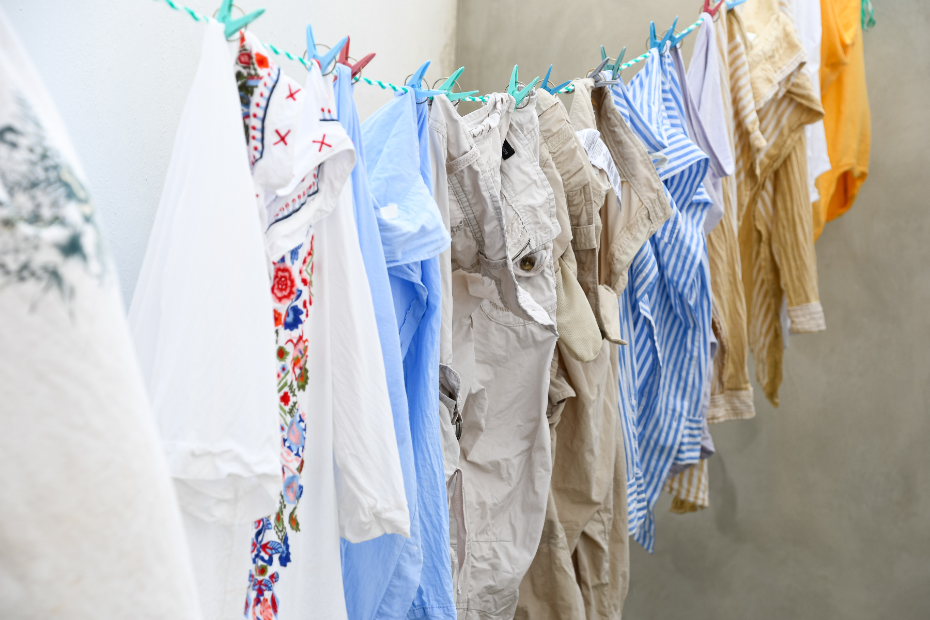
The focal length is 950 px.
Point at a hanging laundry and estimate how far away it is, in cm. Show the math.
Location: (669, 287)
Endpoints: (651, 546), (669, 56)
Span in the image = √((669 − 651)² + (546 − 56)²) = 490 px
Real span ≈ 76.0 cm
Distance from the camera = focal length × real span ÷ span in the image = 950 × 76.0 ÷ 490 = 147.3 cm
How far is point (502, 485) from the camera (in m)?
1.27
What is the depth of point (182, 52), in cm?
108.4
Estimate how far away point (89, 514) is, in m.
0.57
